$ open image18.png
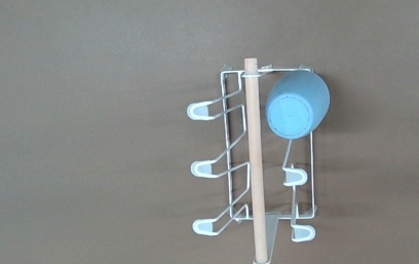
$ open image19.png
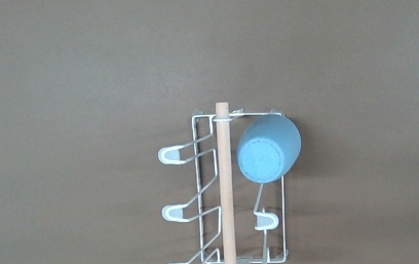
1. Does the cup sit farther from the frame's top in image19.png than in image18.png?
yes
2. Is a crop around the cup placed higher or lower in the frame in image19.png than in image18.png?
lower
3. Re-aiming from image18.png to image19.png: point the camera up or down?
up
